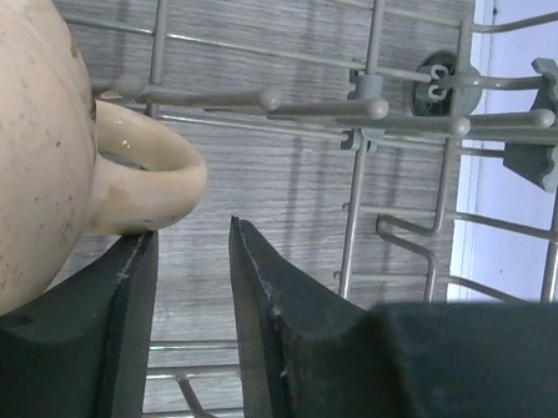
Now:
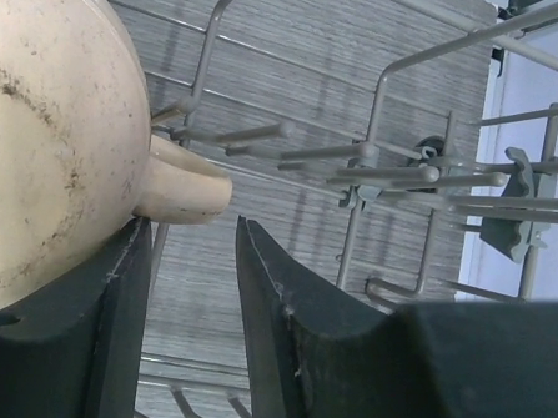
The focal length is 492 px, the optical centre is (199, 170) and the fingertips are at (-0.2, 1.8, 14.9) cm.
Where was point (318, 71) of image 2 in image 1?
out of view
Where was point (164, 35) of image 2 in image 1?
out of view
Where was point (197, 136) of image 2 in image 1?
[166, 101]
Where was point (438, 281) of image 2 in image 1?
[458, 215]
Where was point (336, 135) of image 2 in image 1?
[331, 67]
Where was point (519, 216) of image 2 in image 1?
[552, 140]
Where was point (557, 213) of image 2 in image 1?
out of view
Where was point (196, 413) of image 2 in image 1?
[203, 406]
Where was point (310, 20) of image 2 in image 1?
out of view
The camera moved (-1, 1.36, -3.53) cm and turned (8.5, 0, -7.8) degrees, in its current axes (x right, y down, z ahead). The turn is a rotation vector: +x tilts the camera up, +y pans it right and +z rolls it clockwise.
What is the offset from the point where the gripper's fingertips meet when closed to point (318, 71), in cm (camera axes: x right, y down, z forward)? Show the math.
Same point in image 1: out of view, so can't triangulate
Depth by eye ~ 27.1 cm
Right of the camera = (x - centre x) * depth / focal length = (318 - 199) * 27.1 / 492 = 6.6 cm
Down from the camera = (y - centre y) * depth / focal length = (71 - 170) * 27.1 / 492 = -5.5 cm
Offset = (right, down, depth) - fingertips = (6.6, -5.5, 27.1) - (-0.2, 1.8, 14.9) = (6.8, -7.3, 12.2) cm
Between the fingers? no
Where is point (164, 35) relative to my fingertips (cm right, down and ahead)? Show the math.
Same point in image 1: out of view, so can't triangulate
Depth by eye ~ 24.8 cm
Right of the camera = (x - centre x) * depth / focal length = (164 - 199) * 24.8 / 492 = -1.8 cm
Down from the camera = (y - centre y) * depth / focal length = (35 - 170) * 24.8 / 492 = -6.8 cm
Offset = (right, down, depth) - fingertips = (-1.8, -6.8, 24.8) - (-0.2, 1.8, 14.9) = (-1.6, -8.6, 9.9) cm
Between the fingers? no
